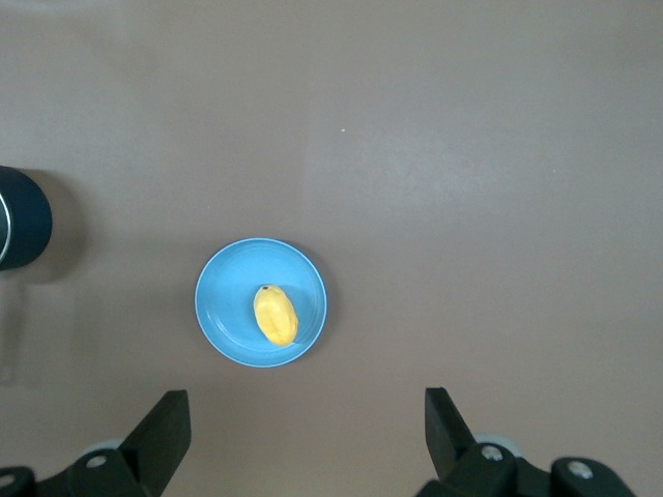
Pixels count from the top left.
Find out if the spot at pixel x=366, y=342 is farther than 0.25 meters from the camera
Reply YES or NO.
YES
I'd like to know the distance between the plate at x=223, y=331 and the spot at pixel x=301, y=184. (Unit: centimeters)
Approximately 25.7 centimeters.
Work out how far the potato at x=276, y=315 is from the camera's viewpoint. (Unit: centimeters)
The camera is 56.5 centimeters from the potato at x=276, y=315.
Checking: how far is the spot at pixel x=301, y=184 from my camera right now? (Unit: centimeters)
Estimated at 59.9 centimeters.
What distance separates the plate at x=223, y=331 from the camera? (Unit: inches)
It's about 24.4 inches away.
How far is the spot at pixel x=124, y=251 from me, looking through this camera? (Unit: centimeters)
61.9 centimeters from the camera.
